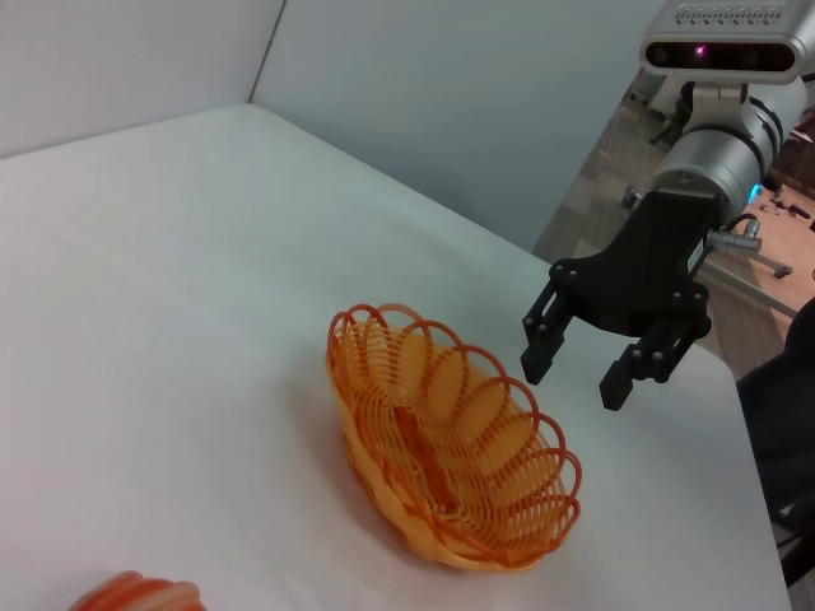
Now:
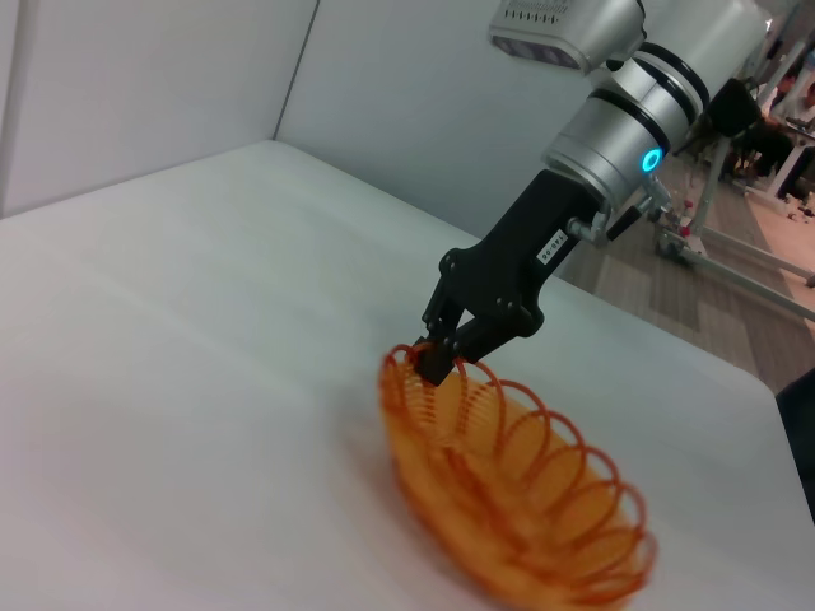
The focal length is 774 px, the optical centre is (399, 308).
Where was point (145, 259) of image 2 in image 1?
[113, 214]
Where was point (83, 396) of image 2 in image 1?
[44, 346]
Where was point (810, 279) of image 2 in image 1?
[778, 270]
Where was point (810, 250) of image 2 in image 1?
[780, 241]
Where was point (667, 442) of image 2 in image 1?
[626, 415]
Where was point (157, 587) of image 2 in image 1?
[113, 533]
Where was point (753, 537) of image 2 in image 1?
[704, 508]
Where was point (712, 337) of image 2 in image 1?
hidden
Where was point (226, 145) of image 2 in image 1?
[199, 106]
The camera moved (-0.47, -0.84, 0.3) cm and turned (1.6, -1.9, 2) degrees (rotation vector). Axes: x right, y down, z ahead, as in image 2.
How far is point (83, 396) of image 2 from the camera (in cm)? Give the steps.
Match in image 1: (44, 346)
Lens distortion: small
Corrected for the turn = (44, 346) rotated by (-1.6, 1.9, -2) degrees = (76, 379)
Parallax in y = 379 - 396 = -17 px
Pixels from centre = 379 - 308 = 71 px
Depth = (focal length * move down - pixels from centre * move ahead) / parallax = (774 * (-0.84) - 71 * 0.3) / (-17) = (-650.16 - 21.3) / (-17) = -671.46 / (-17) = 39.5 cm
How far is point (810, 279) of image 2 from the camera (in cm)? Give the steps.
Match in image 1: (778, 270)
Lens distortion: small
Corrected for the turn = (778, 270) rotated by (-1.6, 1.9, -2) degrees = (809, 277)
Parallax in y = 277 - 279 = -2 px, too small to triangulate
Depth ~ 368.5 cm
